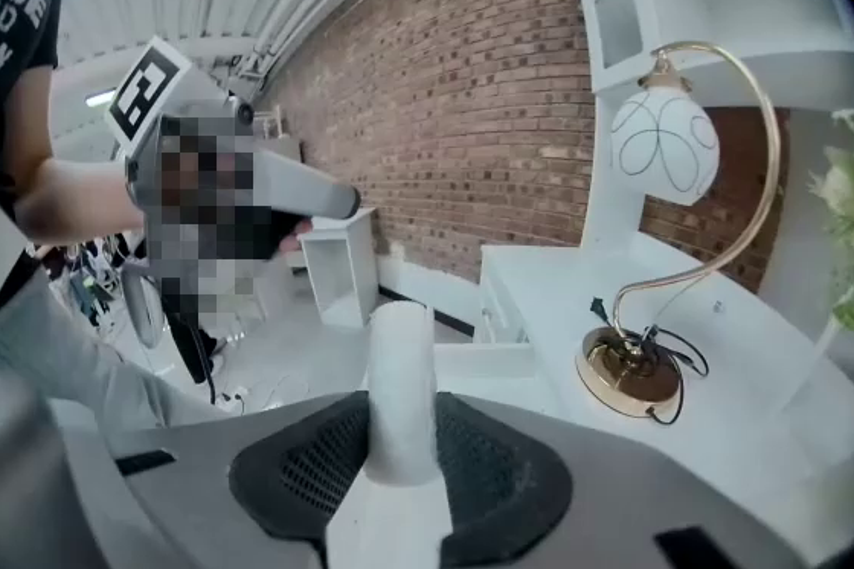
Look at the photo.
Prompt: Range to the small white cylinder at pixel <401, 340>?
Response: 11.9 centimetres

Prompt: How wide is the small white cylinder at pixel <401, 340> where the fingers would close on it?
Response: 3.4 centimetres

